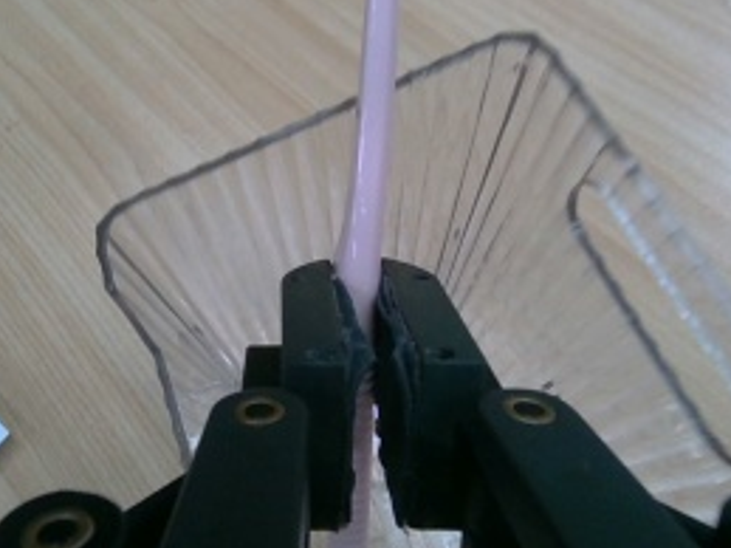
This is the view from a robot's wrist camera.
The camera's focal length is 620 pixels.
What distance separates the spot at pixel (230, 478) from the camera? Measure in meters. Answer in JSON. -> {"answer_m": 0.059}
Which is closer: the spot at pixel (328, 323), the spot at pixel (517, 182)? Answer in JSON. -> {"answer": "spot at pixel (328, 323)"}
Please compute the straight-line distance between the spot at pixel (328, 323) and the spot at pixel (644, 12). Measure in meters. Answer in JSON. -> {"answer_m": 0.252}
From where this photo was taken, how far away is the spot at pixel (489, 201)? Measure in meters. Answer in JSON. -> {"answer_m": 0.234}
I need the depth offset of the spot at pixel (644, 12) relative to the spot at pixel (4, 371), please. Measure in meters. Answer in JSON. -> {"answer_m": 0.067}
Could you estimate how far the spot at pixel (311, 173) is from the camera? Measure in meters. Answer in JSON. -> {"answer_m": 0.238}
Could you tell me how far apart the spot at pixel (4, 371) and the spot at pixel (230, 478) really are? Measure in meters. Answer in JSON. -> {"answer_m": 0.186}
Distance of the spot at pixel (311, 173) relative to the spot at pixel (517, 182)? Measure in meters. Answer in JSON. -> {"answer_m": 0.078}
